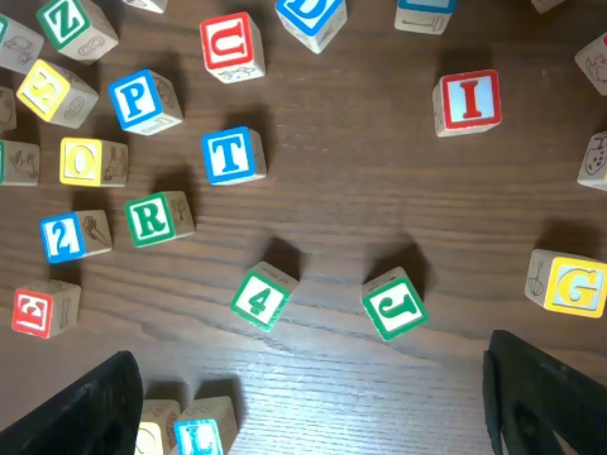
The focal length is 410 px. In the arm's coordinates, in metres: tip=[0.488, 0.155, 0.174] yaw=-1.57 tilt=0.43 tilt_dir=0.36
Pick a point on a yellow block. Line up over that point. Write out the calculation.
Yellow block: at (44, 87)
Going straight down, the gripper lands at: (345, 271)
Offset right in the picture: about -0.193 m
Offset up in the picture: about 0.117 m
Picture right, in the arm's axes = (cos(yaw), sin(yaw)) = (cos(-1.57), sin(-1.57)) = (0.001, -1.000)
Picture up, in the arm's axes = (-sin(yaw), cos(yaw)) = (1.000, 0.001)
Move = offset right * picture right + offset up * picture up = -0.193 * (0.001, -1.000) + 0.117 * (1.000, 0.001) = (0.117, 0.193) m
New position = tip + move = (0.488, 0.155) + (0.117, 0.193) = (0.605, 0.348) m
Distance to move = sqrt(0.117^2 + 0.193^2) = 0.226 m
Already lined up (within 0.02 m)? 0.226 >= 0.02, so no
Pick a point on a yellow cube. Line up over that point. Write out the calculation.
Yellow cube: at (92, 157)
Going straight down, the gripper lands at: (345, 271)
Offset right in the picture: about -0.160 m
Offset up in the picture: about 0.072 m
Picture right, in the arm's axes = (cos(yaw), sin(yaw)) = (cos(-1.57), sin(-1.57)) = (0.001, -1.000)
Picture up, in the arm's axes = (-sin(yaw), cos(yaw)) = (1.000, 0.001)
Move = offset right * picture right + offset up * picture up = -0.160 * (0.001, -1.000) + 0.072 * (1.000, 0.001) = (0.072, 0.160) m
New position = tip + move = (0.488, 0.155) + (0.072, 0.160) = (0.560, 0.315) m
Distance to move = sqrt(0.072^2 + 0.160^2) = 0.175 m
Already lined up (within 0.02 m)? 0.175 >= 0.02, so no
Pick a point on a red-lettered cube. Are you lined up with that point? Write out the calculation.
Red-lettered cube: at (47, 298)
Going straight down, the gripper lands at: (345, 271)
Offset right in the picture: about -0.198 m
Offset up in the picture: about -0.022 m
Picture right, in the arm's axes = (cos(yaw), sin(yaw)) = (cos(-1.57), sin(-1.57)) = (0.001, -1.000)
Picture up, in the arm's axes = (-sin(yaw), cos(yaw)) = (1.000, 0.001)
Move = offset right * picture right + offset up * picture up = -0.198 * (0.001, -1.000) + (-0.022) * (1.000, 0.001) = (-0.022, 0.198) m
New position = tip + move = (0.488, 0.155) + (-0.022, 0.198) = (0.466, 0.353) m
Distance to move = sqrt((-0.022)^2 + 0.198^2) = 0.199 m
Lined up (within 0.02 m)? 0.199 >= 0.02, so no
